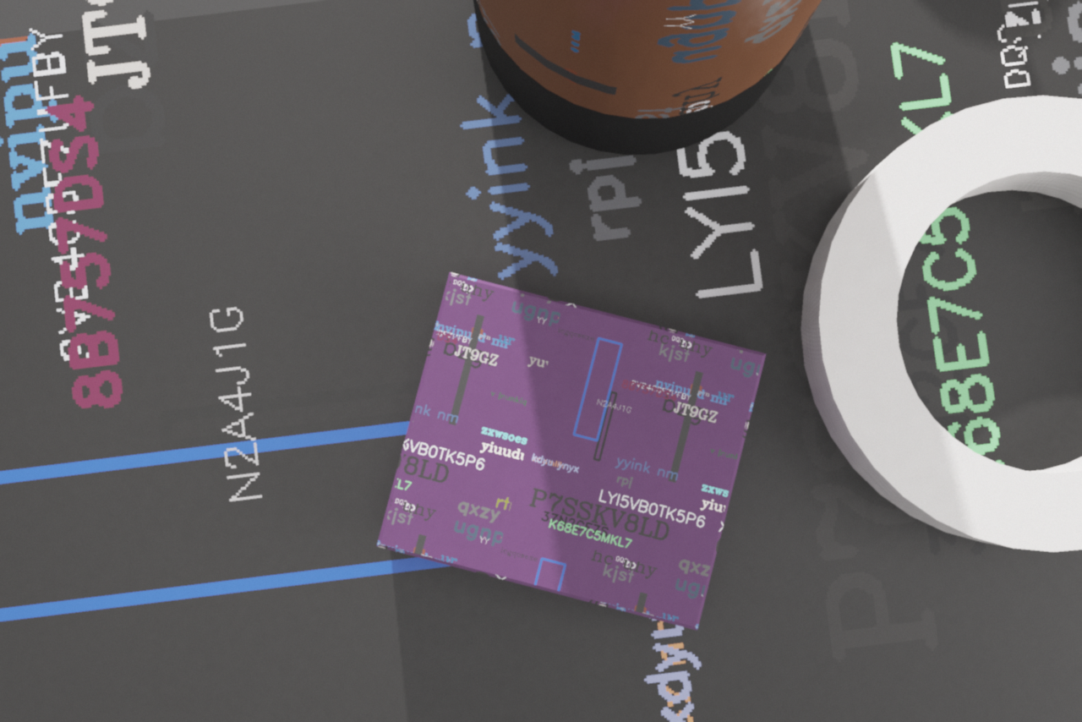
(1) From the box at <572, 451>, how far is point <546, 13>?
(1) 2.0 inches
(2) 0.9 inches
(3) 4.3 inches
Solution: 3
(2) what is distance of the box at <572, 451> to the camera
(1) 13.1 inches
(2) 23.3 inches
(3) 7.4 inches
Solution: 1
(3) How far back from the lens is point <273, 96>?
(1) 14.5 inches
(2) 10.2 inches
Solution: 1
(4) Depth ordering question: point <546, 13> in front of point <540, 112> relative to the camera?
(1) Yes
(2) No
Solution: 1
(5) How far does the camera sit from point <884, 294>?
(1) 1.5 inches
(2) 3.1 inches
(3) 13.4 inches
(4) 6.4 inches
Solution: 3
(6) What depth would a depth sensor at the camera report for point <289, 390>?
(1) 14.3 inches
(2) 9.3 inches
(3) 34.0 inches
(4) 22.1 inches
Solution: 1
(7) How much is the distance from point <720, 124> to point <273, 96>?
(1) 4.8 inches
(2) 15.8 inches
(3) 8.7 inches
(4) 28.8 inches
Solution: 1
